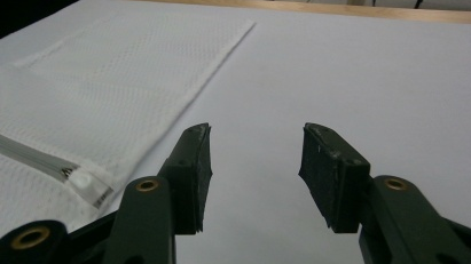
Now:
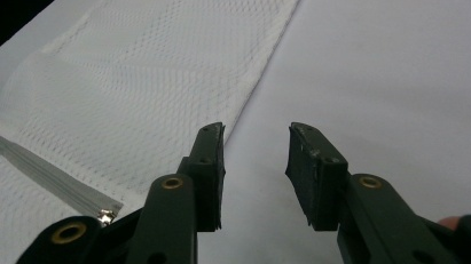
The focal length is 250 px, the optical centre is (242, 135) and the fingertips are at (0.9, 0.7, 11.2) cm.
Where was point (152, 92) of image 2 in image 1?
[112, 101]
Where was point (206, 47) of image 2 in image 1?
[160, 75]
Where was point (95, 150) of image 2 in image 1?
[60, 135]
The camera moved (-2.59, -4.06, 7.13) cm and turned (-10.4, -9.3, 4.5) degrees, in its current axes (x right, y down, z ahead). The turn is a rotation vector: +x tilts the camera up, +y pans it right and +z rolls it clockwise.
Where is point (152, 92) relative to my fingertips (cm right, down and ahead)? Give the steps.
Match in image 1: (112, 101)
Lens distortion: small
Corrected for the turn = (112, 101) rotated by (10.4, 9.3, -4.5) degrees = (152, 66)
Shift in y = 66 - 92 = -26 px
Pixels from centre = 66 - 135 = -69 px
Depth = (focal length * move down - pixels from centre * move ahead) / shift = (250 * (-4.06) - (-69) * 7.13) / (-26) = (-1015 - (-491.97)) / (-26) = -523.03 / (-26) = 20.1 cm
Right of the camera = (x - centre x) * depth / focal length = (152 - 242) * 20.1 / 250 = -7.2 cm
Down from the camera = (y - centre y) * depth / focal length = (92 - 135) * 20.1 / 250 = -3.5 cm
From the fingertips = (right, down, depth) - fingertips = (-7.2, -3.5, 20.1) - (0.9, 0.7, 11.2) = (-8.1, -4.2, 8.9) cm
Would closing now pinch that exact spot? no
